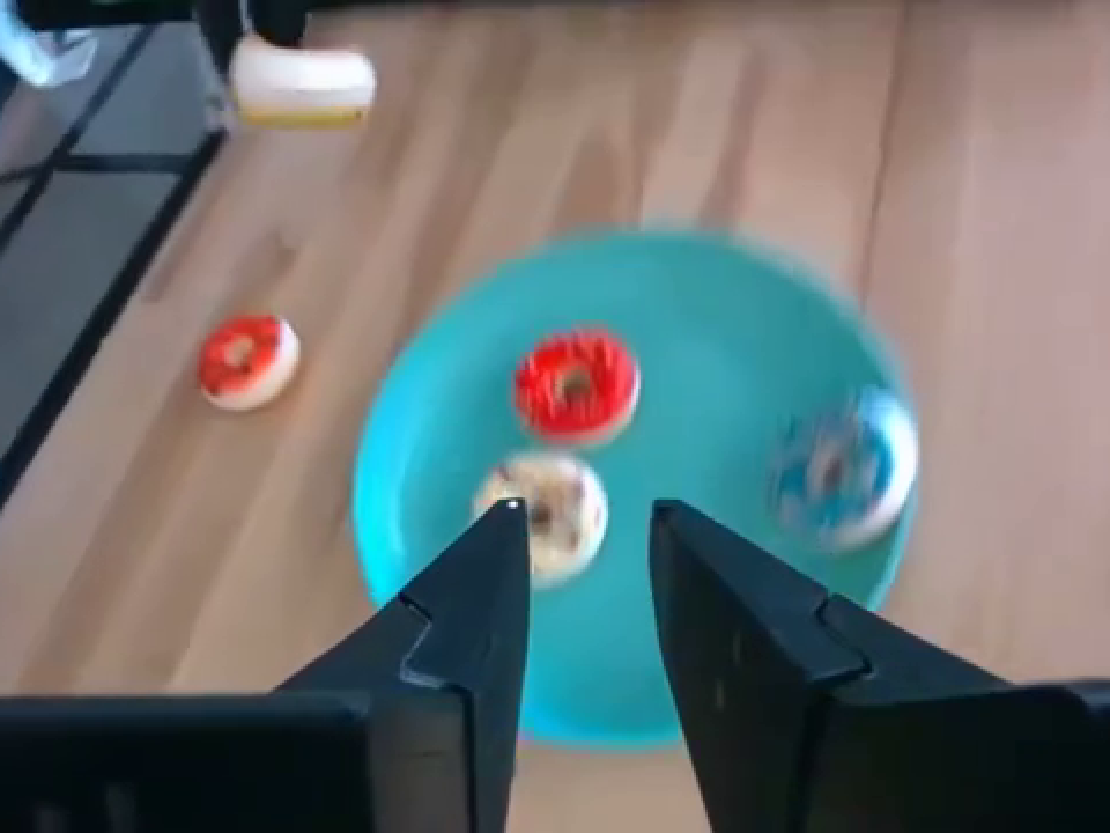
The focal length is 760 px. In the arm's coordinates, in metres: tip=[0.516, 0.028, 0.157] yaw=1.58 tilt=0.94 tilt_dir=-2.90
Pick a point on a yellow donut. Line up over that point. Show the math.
Yellow donut: pixel (304, 84)
Where the gripper would land: (715, 725)
Offset right in the picture: about -0.071 m
Offset up in the picture: about 0.134 m
Picture right, in the arm's axes = (cos(yaw), sin(yaw)) = (cos(1.58), sin(1.58)) = (-0.009, 1.000)
Picture up, in the arm's axes = (-sin(yaw), cos(yaw)) = (-1.000, -0.009)
Move = offset right * picture right + offset up * picture up = -0.071 * (-0.009, 1.000) + 0.134 * (-1.000, -0.009) = (-0.133, -0.072) m
Target = tip + move = (0.516, 0.028) + (-0.133, -0.072) = (0.383, -0.044) m
Length of the move = sqrt((-0.133)^2 + (-0.072)^2) = 0.151 m
Lined up before the move (within 0.02 m)? 0.151 >= 0.02, so no
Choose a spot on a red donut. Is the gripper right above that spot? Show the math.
Red donut: pixel (576, 385)
Where the gripper would land: (715, 725)
Offset right in the picture: about -0.034 m
Offset up in the picture: about 0.119 m
Picture right, in the arm's axes = (cos(yaw), sin(yaw)) = (cos(1.58), sin(1.58)) = (-0.009, 1.000)
Picture up, in the arm's axes = (-sin(yaw), cos(yaw)) = (-1.000, -0.009)
Move = offset right * picture right + offset up * picture up = -0.034 * (-0.009, 1.000) + 0.119 * (-1.000, -0.009) = (-0.119, -0.035) m
Target = tip + move = (0.516, 0.028) + (-0.119, -0.035) = (0.397, -0.007) m
Length of the move = sqrt((-0.119)^2 + (-0.035)^2) = 0.124 m
Lined up (within 0.02 m)? 0.124 >= 0.02, so no
